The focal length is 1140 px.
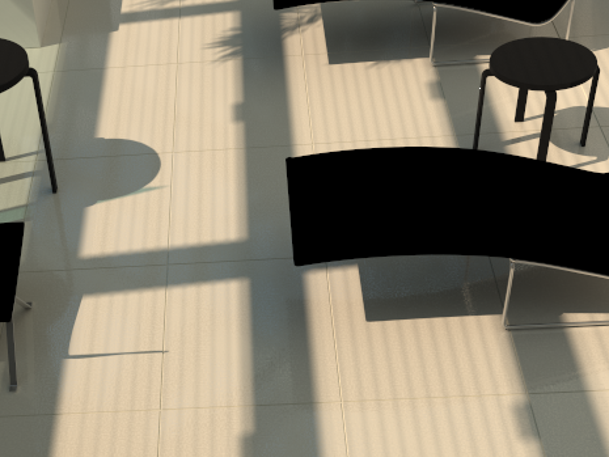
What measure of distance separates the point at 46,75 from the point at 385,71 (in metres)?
2.21

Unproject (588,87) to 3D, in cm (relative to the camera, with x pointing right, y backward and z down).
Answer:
(169, -753, -80)

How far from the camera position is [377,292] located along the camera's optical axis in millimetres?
5851

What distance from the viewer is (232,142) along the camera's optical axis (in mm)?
7110

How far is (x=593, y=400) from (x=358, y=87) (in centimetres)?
308

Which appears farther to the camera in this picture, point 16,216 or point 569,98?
point 569,98

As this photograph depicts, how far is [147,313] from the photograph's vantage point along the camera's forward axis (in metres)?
5.73

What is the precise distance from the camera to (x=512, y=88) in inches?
297

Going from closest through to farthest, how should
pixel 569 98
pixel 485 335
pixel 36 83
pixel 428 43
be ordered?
pixel 485 335 < pixel 36 83 < pixel 569 98 < pixel 428 43

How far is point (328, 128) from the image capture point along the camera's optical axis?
7.21 meters

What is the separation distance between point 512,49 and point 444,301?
5.58 feet

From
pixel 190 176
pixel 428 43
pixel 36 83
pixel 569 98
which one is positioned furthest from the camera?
pixel 428 43

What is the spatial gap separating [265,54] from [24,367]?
3.34 metres

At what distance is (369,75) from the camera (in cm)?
775

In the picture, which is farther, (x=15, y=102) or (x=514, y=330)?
(x=15, y=102)

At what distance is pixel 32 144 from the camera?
23.5 ft

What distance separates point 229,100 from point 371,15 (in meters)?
1.44

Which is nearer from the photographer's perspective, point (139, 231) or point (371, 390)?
point (371, 390)

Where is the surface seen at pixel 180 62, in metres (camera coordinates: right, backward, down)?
(-0.83, -7.99, -1.07)

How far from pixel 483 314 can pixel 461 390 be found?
57 centimetres

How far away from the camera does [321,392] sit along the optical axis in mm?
5226

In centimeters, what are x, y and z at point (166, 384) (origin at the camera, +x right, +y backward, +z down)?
(-63, -528, 70)

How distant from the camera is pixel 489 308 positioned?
573 cm
